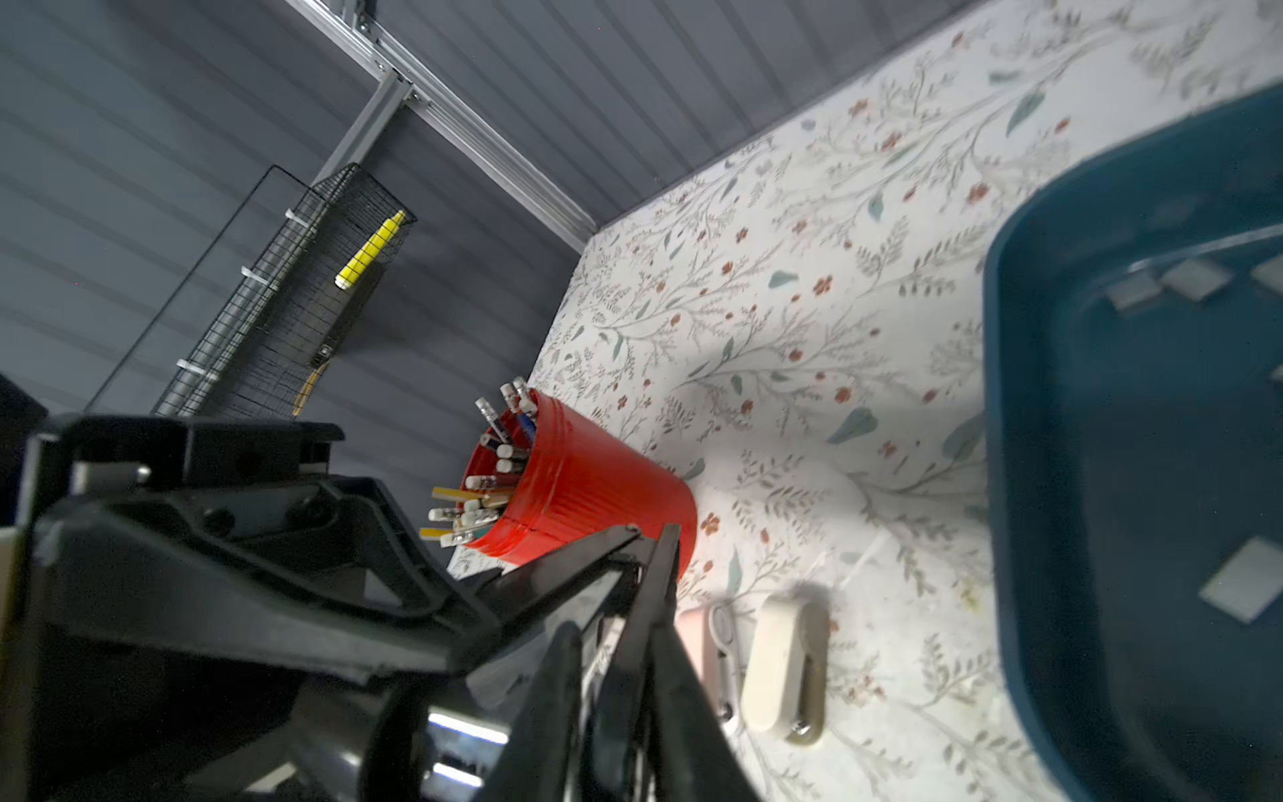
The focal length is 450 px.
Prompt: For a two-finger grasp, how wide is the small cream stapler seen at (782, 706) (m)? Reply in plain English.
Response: Measured across, the small cream stapler seen at (782, 706) comes to 0.043 meters.

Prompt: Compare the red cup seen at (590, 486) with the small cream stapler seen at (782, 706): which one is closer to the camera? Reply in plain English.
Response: In this photo, of the red cup seen at (590, 486) and the small cream stapler seen at (782, 706), the one closer to the camera is the small cream stapler.

